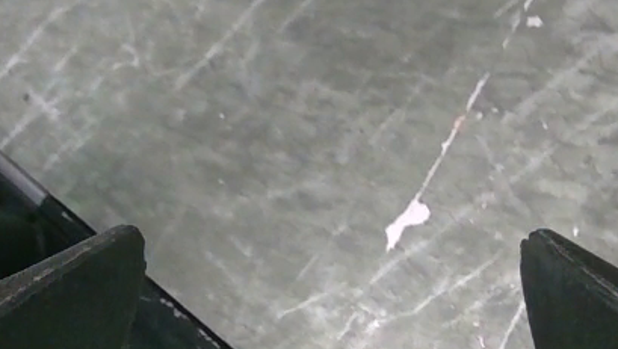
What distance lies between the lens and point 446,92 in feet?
1.221

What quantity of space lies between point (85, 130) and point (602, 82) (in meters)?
0.363

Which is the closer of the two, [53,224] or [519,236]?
[519,236]

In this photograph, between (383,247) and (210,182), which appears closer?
(383,247)

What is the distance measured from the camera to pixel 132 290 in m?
0.149

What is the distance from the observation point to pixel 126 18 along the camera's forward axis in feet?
1.658

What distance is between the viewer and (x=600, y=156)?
0.326m

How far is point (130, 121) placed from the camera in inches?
19.02

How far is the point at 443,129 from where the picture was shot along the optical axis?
1.213ft

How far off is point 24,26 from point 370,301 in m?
0.383

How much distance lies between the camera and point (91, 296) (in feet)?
0.411

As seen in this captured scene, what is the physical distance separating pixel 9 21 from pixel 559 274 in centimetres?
56.1

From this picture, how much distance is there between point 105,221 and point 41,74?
146 mm

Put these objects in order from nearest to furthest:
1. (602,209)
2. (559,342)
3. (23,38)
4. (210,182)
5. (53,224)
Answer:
(559,342)
(602,209)
(210,182)
(53,224)
(23,38)

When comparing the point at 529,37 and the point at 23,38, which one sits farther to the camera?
the point at 23,38

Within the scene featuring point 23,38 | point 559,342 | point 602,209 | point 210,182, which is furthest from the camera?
point 23,38

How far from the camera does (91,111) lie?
1.650ft

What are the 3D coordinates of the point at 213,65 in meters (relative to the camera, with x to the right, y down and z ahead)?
(-0.065, -0.075, 0.456)

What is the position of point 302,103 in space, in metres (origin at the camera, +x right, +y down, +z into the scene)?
(-0.003, -0.045, 0.417)

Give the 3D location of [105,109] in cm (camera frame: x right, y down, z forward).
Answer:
(-15.1, -4.9, 49.7)

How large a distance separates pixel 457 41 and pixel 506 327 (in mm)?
163

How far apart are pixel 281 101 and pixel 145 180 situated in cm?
11.6

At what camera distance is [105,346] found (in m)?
0.132
